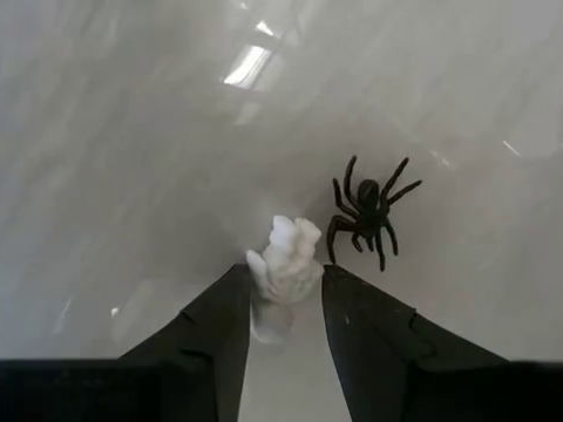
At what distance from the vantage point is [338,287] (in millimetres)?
91

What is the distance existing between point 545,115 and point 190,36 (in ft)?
0.344

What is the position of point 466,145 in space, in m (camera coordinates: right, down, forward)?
(0.053, -0.019, 0.113)

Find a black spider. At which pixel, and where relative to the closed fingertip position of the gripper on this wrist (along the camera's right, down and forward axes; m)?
(370, 209), offset (0.023, -0.021, -0.001)

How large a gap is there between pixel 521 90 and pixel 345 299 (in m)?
0.080

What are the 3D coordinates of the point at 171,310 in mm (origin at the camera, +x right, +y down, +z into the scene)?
(-31, 28, 103)

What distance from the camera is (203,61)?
83 millimetres

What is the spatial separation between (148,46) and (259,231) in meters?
0.052

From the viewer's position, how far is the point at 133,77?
7.9 centimetres

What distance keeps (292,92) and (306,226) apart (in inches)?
1.36

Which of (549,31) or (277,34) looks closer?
(277,34)

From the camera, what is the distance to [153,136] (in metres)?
0.085

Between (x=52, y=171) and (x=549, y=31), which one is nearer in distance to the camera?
(x=52, y=171)

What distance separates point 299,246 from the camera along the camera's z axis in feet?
0.333

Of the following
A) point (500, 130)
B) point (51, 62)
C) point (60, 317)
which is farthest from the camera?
point (500, 130)

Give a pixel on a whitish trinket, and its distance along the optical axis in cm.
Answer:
(284,264), 10.0 cm

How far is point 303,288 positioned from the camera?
106mm

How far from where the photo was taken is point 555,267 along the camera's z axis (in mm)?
146

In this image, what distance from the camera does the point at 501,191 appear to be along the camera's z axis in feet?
0.406
